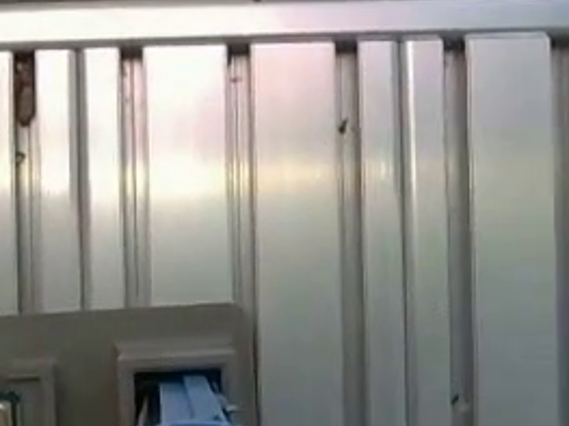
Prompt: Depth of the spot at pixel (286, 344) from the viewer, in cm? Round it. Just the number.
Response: 32

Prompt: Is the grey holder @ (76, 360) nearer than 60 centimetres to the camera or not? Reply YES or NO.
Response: YES

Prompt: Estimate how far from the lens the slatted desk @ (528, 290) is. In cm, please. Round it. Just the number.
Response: 34

